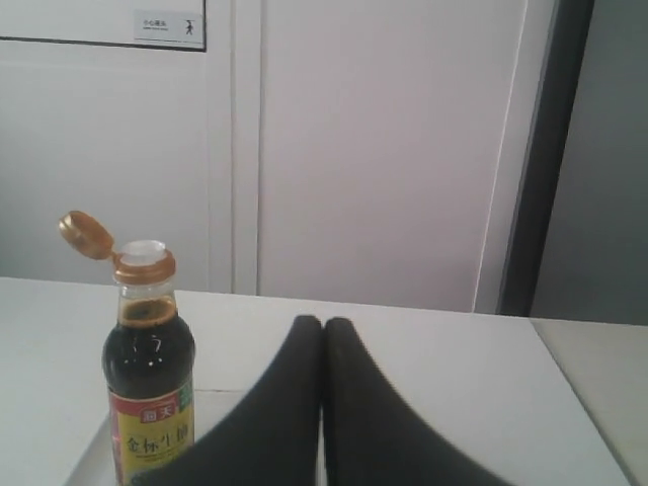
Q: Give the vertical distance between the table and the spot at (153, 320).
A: Approximately 0.188 metres
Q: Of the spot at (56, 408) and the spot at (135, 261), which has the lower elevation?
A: The spot at (56, 408)
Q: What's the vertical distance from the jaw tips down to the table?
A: Approximately 0.304 metres
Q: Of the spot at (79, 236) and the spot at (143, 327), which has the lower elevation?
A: The spot at (143, 327)
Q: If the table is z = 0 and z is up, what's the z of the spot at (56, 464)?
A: Approximately 0.000 metres
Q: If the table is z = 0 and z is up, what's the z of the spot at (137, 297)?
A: Approximately 0.206 metres
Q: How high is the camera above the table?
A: Approximately 0.371 metres
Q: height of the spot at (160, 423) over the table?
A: Approximately 0.110 metres
